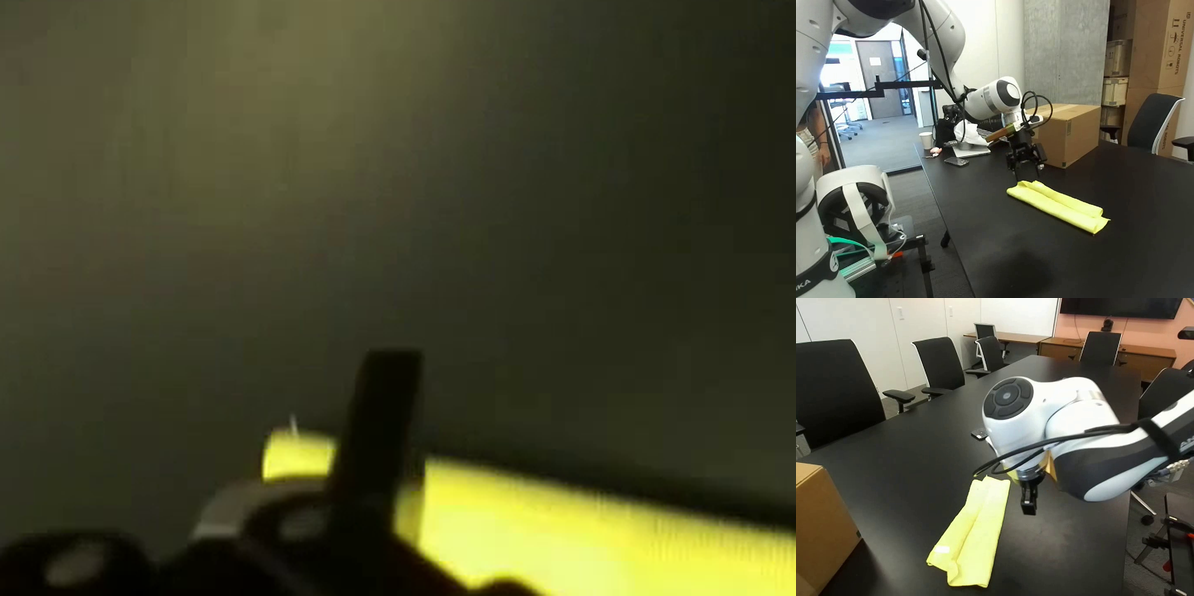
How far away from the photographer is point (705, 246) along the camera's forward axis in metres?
0.327

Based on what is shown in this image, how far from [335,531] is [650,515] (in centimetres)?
24.5

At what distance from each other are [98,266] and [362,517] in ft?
1.113

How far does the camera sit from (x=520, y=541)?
0.368 m

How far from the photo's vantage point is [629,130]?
13.09 inches

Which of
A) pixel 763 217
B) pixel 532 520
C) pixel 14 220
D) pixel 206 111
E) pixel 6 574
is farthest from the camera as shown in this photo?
pixel 14 220

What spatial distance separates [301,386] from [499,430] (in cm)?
6.9

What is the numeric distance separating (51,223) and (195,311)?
2.62 inches

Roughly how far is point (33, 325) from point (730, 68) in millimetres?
266

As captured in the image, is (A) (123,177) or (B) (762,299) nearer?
(B) (762,299)

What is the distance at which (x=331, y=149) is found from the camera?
385 mm

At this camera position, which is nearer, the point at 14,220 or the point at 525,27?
the point at 525,27

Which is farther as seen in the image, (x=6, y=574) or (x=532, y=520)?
(x=532, y=520)

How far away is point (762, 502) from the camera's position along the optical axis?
0.332 meters

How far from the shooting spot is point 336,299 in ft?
1.290

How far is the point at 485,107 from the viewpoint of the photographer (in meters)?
0.354

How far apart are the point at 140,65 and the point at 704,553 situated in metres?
0.231

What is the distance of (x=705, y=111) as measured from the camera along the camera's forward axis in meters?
0.320

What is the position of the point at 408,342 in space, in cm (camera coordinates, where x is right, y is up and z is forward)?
(0.4, -1.3, 38.1)

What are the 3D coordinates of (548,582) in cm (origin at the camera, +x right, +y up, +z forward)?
(4.3, -8.0, 36.5)

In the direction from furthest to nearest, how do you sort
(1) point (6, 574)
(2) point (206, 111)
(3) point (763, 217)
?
(2) point (206, 111) > (3) point (763, 217) > (1) point (6, 574)

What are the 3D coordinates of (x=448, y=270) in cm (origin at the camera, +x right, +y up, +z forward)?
(1.5, 0.8, 37.0)

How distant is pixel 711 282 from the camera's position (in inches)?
12.88
